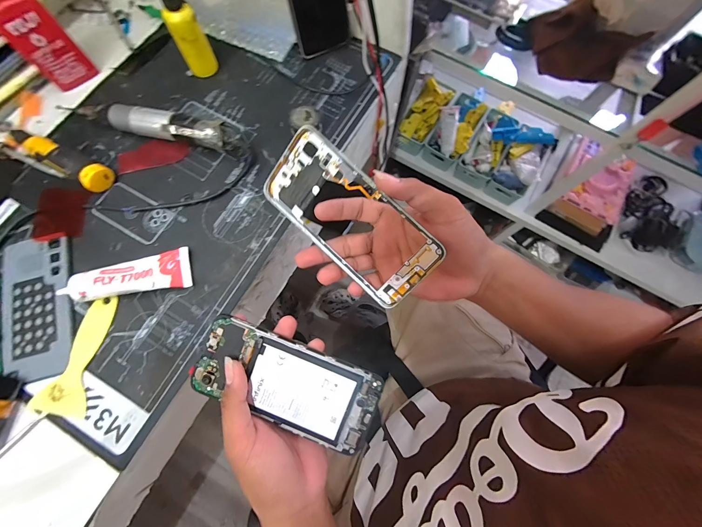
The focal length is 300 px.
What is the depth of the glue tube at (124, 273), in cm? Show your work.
Edge pixels: (56, 294), (190, 261)
Physical size ≈ 15.0 cm
Apparent size = √((190 − 56)² + (294 − 261)²) = 138 px
Depth = focal length × physical size / apparent size = 300 × 15.0 / 138 = 32.6 cm
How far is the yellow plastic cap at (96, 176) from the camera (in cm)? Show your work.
Edge pixels: (77, 178), (116, 177)
Physical size ≈ 4.7 cm
Apparent size = √((116 − 77)² + (178 − 177)²) = 39 px
Depth = focal length × physical size / apparent size = 300 × 4.7 / 39 = 36.2 cm
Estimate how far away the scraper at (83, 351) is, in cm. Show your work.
Edge pixels: (118, 297), (43, 415)
Physical size ≈ 14.6 cm
Apparent size = √((118 − 43)² + (415 − 297)²) = 140 px
Depth = focal length × physical size / apparent size = 300 × 14.6 / 140 = 31.3 cm
